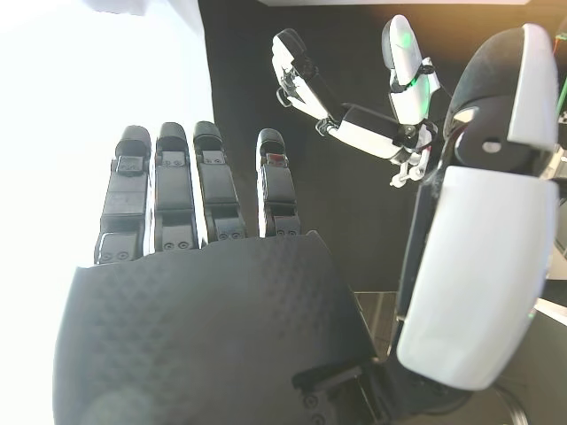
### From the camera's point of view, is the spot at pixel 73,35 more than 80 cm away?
no

